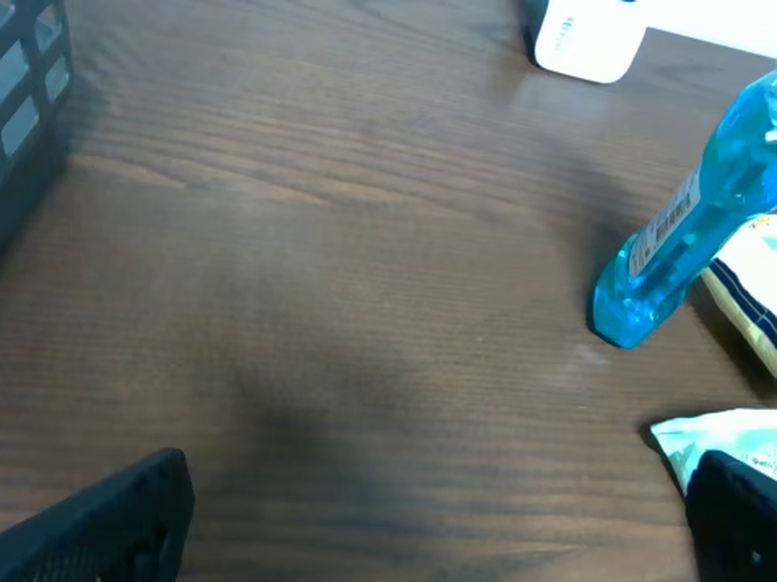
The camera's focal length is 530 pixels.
Report the distance the packet at 769,438 lies ahead of the fingertips along the gripper's heading. Give it in cm. Format: JSON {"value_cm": 11.1}
For the fingers to point straight at the blue mouthwash bottle, how much horizontal and vertical travel is needed, in cm? Format: JSON Count right and up as positive. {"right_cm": 12.1, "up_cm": 3.6}
How far is the blue mouthwash bottle from where the picture was taken, in cm? Format: JSON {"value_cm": 19.0}
Which side would I find the packet at 769,438 on relative to my fingers, left or right? Format: JSON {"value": "right"}
